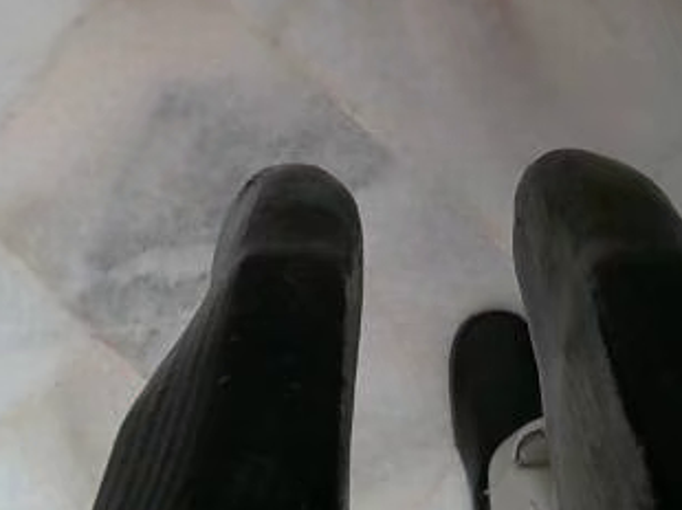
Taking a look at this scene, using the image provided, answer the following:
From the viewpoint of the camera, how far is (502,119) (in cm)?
64.7

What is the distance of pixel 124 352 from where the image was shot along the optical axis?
0.679m

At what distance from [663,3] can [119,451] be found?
0.644m

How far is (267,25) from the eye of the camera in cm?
66.1

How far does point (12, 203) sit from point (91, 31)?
0.143m

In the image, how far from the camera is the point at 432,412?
657mm

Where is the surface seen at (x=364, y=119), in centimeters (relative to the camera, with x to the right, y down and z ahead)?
(1.7, -10.1, 65.6)

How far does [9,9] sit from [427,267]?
1.226 ft

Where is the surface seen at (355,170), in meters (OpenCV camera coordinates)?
(0.010, -0.063, 0.656)

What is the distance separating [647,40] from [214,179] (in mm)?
336

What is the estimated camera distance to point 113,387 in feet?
2.235

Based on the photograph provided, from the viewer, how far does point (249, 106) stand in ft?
2.176

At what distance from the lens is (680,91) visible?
636 mm

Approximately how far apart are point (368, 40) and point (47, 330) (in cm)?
32.3

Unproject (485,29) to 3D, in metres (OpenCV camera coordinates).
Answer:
(0.106, -0.167, 0.647)

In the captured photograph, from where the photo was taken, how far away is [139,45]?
670mm

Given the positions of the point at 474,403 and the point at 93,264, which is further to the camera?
the point at 93,264

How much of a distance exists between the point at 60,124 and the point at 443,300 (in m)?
0.315

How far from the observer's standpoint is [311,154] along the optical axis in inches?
25.95
